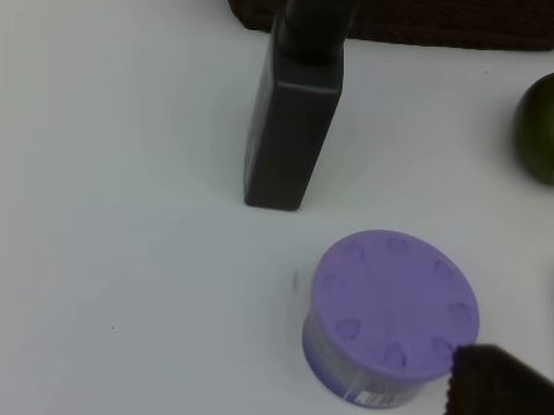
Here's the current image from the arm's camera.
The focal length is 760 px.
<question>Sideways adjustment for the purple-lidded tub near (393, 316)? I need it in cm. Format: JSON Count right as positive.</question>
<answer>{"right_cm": 9.0}</answer>
